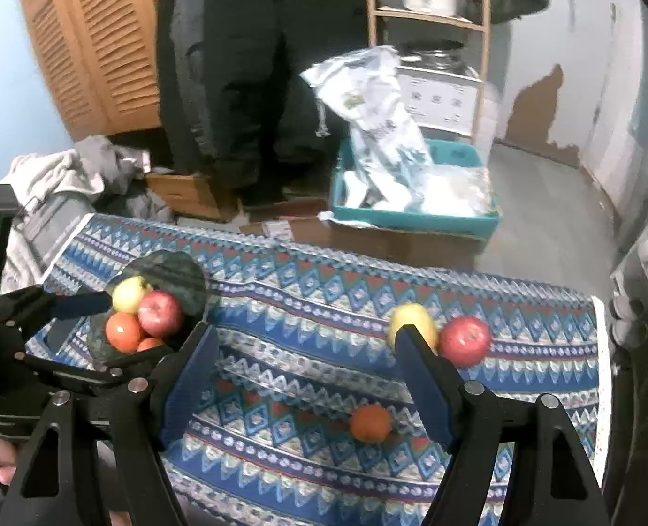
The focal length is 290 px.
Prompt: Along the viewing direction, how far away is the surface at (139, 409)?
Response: approx. 2.3 inches

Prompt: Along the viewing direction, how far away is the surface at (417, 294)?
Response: approx. 15.4 inches

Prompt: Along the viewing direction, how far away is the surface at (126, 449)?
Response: approx. 1.8 inches

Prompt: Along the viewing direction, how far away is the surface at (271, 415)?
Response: approx. 12.3 inches

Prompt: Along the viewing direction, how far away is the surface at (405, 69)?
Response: approx. 22.3 inches

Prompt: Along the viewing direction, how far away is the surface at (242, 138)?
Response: approx. 23.1 inches

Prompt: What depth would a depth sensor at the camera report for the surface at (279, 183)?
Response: approx. 36.8 inches

